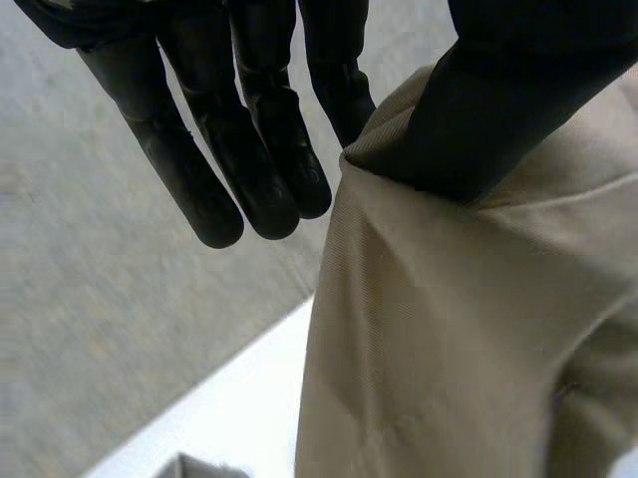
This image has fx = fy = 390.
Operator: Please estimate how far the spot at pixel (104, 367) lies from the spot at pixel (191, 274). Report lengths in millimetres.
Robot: I get 193 mm.
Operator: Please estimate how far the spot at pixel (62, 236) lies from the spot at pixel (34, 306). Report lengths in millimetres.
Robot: I get 107 mm.
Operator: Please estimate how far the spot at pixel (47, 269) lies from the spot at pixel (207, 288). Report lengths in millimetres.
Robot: I get 224 mm.
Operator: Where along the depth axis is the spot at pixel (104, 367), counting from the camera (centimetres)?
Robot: Approximately 59.7 cm.
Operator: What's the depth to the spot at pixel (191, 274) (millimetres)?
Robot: 622 mm from the camera.
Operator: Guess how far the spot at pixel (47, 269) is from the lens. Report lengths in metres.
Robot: Roughly 0.549 m from the viewpoint.
